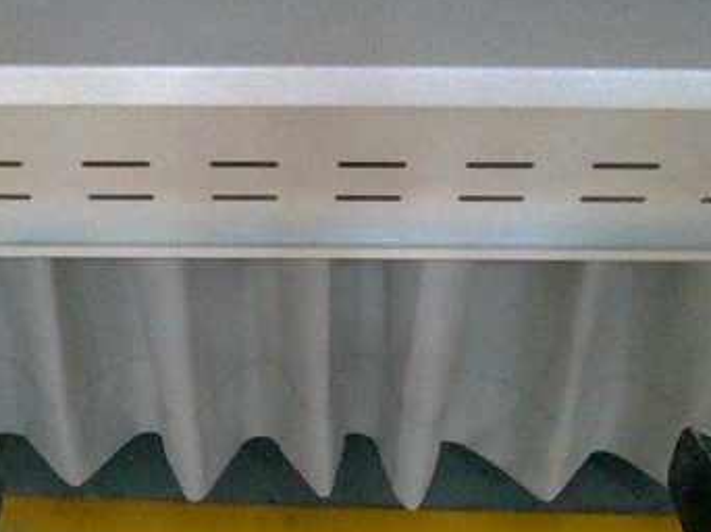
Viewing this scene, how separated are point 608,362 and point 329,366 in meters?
0.249

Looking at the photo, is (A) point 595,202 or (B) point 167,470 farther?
(B) point 167,470

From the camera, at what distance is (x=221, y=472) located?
81.4 cm

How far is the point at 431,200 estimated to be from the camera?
0.580 meters

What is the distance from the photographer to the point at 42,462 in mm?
799

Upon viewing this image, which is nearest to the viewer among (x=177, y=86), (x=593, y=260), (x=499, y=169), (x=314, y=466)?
(x=177, y=86)

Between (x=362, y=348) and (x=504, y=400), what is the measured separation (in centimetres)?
14.9

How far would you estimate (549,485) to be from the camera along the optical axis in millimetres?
785

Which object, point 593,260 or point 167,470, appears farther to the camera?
point 167,470

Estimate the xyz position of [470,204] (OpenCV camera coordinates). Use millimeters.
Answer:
(77, -42, 584)

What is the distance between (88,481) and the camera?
80.9 cm

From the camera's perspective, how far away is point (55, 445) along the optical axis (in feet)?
2.463

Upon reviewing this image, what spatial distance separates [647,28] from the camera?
0.426 meters

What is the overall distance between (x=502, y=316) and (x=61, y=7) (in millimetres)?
474

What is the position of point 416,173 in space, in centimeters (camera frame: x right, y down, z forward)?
(4.0, -6.2, 56.3)

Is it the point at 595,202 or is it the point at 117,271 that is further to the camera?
the point at 117,271

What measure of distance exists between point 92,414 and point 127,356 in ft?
0.231

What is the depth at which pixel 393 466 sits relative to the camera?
2.581 ft

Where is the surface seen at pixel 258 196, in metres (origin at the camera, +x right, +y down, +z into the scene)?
(-0.066, -0.047, 0.564)

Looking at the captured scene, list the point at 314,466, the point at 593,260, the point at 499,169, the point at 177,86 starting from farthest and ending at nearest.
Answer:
the point at 314,466
the point at 593,260
the point at 499,169
the point at 177,86

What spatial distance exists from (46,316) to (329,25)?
40.3cm

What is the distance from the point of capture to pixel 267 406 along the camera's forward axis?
0.767 metres

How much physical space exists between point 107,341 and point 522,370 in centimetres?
37.9
